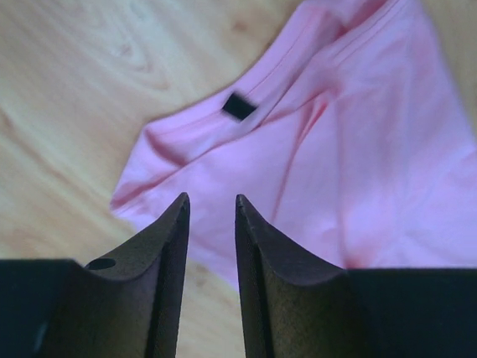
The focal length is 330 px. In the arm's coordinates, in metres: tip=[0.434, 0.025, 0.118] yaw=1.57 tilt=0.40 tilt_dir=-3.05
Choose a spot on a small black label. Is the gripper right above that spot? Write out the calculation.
Small black label: at (237, 106)
Going straight down, the gripper lands at: (218, 123)
Offset right in the image ≈ 0.013 m
Offset up in the image ≈ 0.014 m
Image right, in the arm's axes = (cos(yaw), sin(yaw)) = (cos(1.57), sin(1.57)) = (0.001, 1.000)
Image up, in the arm's axes = (-sin(yaw), cos(yaw)) = (-1.000, 0.001)
Move = offset right × image right + offset up × image up = 0.013 × (0.001, 1.000) + 0.014 × (-1.000, 0.001) = (-0.014, 0.013) m
New position = tip + move = (0.434, 0.025) + (-0.014, 0.013) = (0.420, 0.038) m
Length of the move = √((-0.014)² + 0.013²) = 0.019 m
Lined up (within 0.02 m)? 0.019 < 0.02, so yes
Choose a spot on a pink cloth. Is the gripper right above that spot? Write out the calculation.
Pink cloth: at (360, 173)
Going straight down, the gripper lands at: (218, 123)
Offset right in the image ≈ 0.111 m
Offset up in the image ≈ -0.038 m
Image right, in the arm's axes = (cos(yaw), sin(yaw)) = (cos(1.57), sin(1.57)) = (0.001, 1.000)
Image up, in the arm's axes = (-sin(yaw), cos(yaw)) = (-1.000, 0.001)
Move = offset right × image right + offset up × image up = 0.111 × (0.001, 1.000) + (-0.038) × (-1.000, 0.001) = (0.038, 0.111) m
New position = tip + move = (0.434, 0.025) + (0.038, 0.111) = (0.472, 0.136) m
Length of the move = √(0.038² + 0.111²) = 0.117 m
Lined up (within 0.02 m)? 0.117 ≥ 0.02, so no
